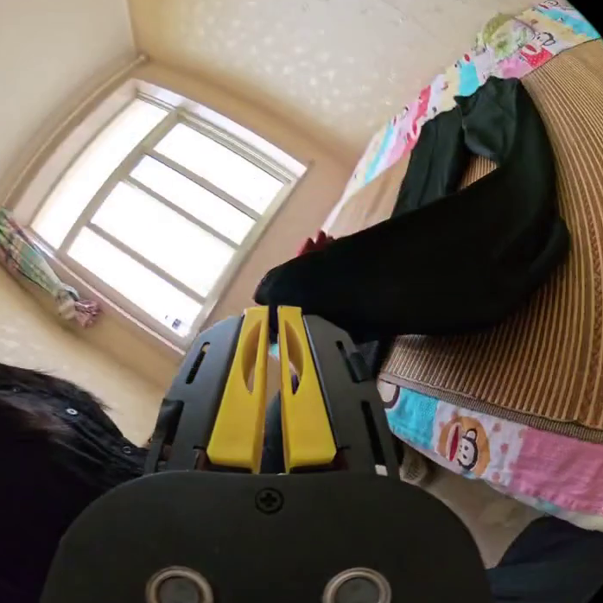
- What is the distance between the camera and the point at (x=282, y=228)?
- 1.87 metres
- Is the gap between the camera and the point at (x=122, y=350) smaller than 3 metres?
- yes
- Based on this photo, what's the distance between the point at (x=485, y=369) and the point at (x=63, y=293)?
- 2.21 metres
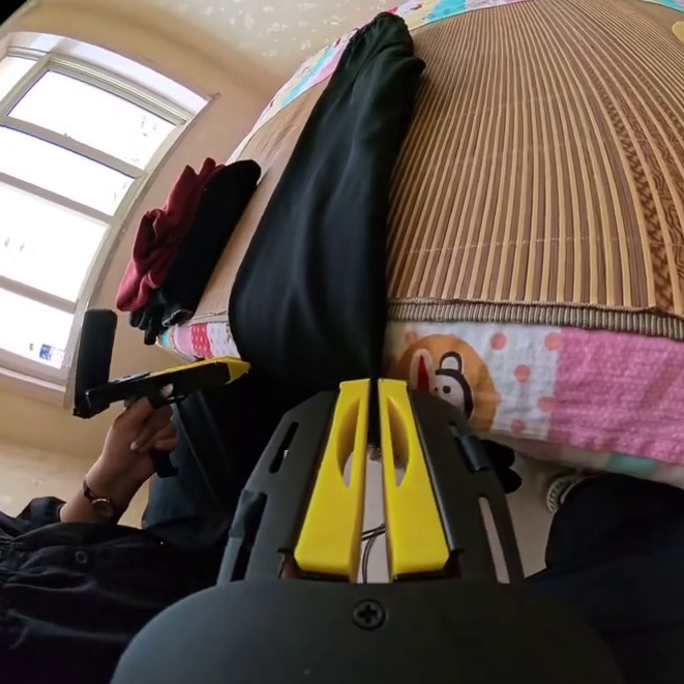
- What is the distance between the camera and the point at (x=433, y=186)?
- 0.23 metres
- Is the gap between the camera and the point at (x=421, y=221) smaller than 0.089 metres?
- no
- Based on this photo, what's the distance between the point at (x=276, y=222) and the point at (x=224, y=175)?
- 0.34 metres
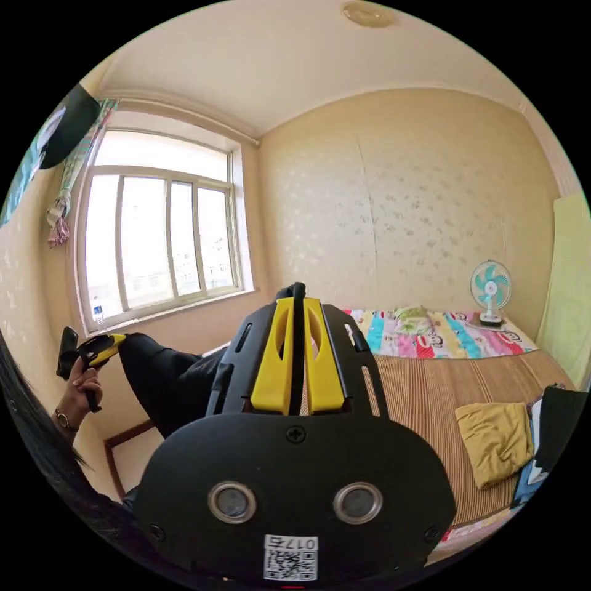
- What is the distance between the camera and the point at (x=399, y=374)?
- 0.72 metres
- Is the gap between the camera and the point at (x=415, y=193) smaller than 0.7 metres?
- no
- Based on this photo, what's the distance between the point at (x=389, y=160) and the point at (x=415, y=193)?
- 0.43 metres
